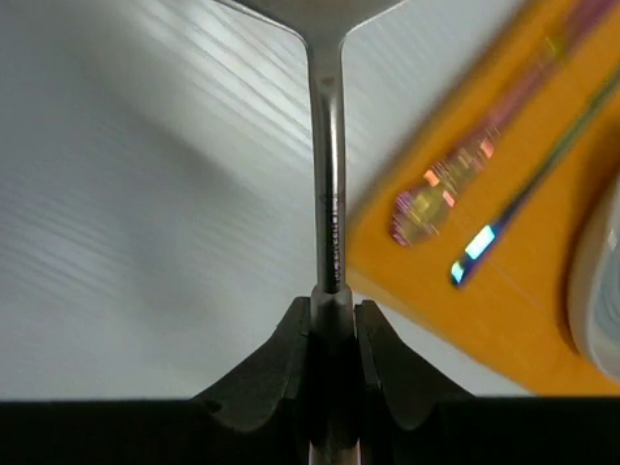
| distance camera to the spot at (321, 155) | 4.0 in |
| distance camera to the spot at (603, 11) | 8.6 in |
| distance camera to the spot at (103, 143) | 7.0 in |
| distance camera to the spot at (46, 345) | 7.9 in |
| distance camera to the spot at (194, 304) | 8.5 in |
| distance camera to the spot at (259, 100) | 7.5 in |
